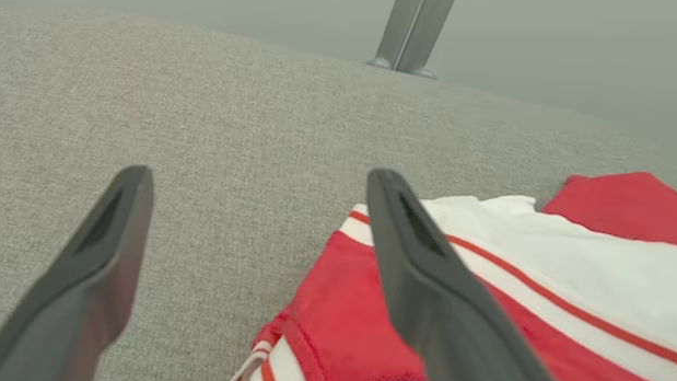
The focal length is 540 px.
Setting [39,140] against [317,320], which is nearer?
[317,320]

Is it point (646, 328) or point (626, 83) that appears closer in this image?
point (646, 328)

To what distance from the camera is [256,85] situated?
37.5 cm

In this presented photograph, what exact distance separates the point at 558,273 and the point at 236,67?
0.876ft

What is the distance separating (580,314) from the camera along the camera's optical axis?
0.204 metres

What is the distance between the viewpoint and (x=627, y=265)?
0.719 feet

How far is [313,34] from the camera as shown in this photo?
75.3 centimetres

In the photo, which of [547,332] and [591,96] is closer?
[547,332]

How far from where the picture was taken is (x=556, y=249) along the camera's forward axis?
0.218 meters

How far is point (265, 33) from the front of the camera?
74.7 cm

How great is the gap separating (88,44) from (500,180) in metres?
0.302

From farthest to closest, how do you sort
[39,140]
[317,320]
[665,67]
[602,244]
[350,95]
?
[665,67] > [350,95] > [39,140] > [602,244] > [317,320]

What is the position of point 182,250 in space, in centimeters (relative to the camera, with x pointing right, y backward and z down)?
(-7.4, -24.5, 2.8)

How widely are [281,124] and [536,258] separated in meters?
0.181

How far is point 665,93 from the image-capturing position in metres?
0.819

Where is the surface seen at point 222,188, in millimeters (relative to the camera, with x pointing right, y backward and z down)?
(-62, -281, -1)

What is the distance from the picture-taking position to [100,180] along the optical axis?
262 mm

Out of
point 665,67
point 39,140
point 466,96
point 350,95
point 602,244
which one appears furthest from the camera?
point 665,67

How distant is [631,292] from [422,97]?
24.8cm

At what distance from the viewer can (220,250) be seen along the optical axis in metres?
0.251

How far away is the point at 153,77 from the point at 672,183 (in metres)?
0.378

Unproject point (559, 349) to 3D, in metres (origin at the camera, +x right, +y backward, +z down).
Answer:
(0.073, -0.198, 0.053)

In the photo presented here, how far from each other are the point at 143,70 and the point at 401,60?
500mm
